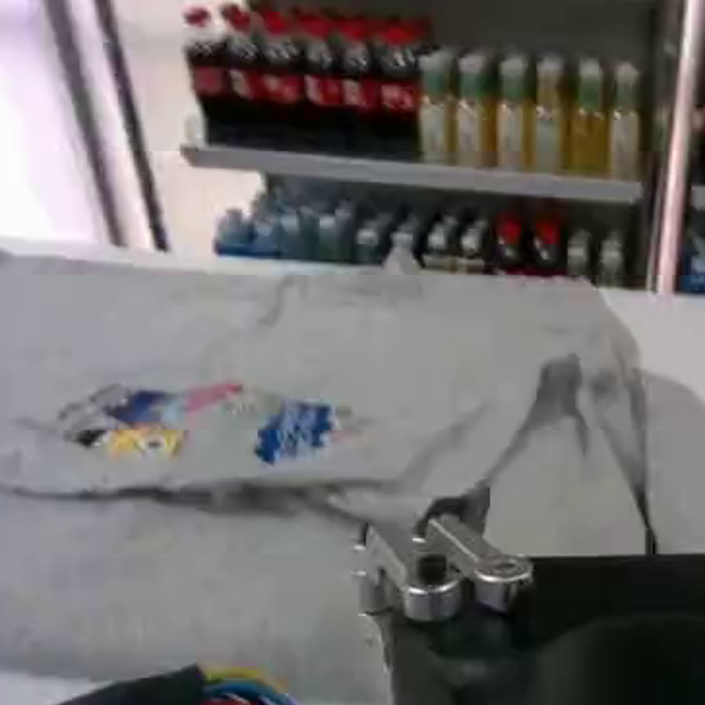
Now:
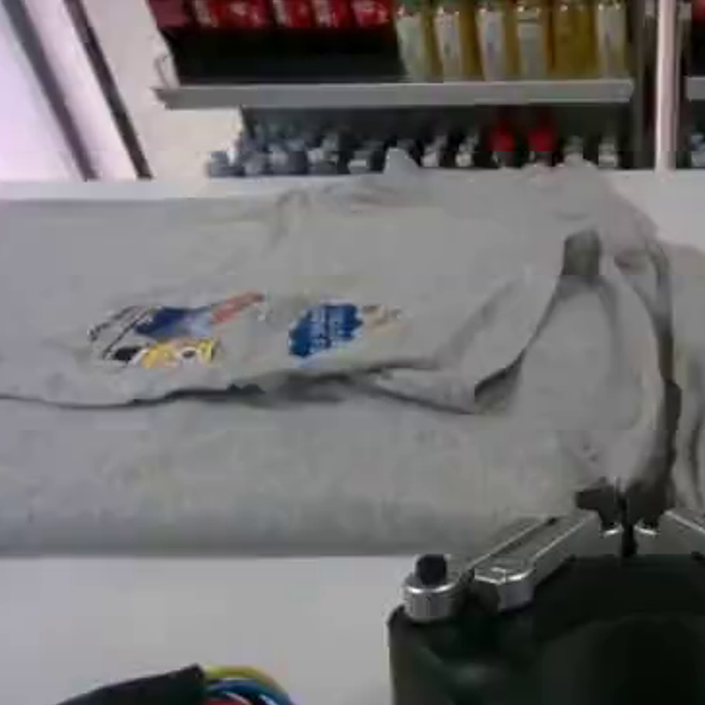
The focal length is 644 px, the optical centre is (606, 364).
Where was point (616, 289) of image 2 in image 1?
[589, 423]
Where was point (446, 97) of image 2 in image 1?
[460, 182]
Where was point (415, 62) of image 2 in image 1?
[434, 147]
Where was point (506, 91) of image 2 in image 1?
[518, 183]
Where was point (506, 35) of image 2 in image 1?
[524, 131]
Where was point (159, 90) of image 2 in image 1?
[186, 148]
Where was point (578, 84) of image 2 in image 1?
[588, 182]
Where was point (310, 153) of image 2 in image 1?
[323, 220]
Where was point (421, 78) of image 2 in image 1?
[438, 162]
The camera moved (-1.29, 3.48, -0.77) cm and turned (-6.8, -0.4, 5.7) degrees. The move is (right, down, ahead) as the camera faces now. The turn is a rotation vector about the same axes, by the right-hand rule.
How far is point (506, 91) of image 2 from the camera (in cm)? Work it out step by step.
Same point in image 1: (518, 183)
Lens distortion: small
With the camera's turn undone = (518, 183) rotated by (6.8, 0.4, -5.7) degrees = (497, 108)
Shift in y = 108 - 91 = 17 px
Pixels from centre = 108 - 364 = -256 px
Depth = (focal length * move down - pixels from centre * move ahead) / shift = (644 * 3.48 - (-256) * (-0.77)) / 17 = (2241.12 - 197.12) / 17 = 2044 / 17 = 120.2 cm
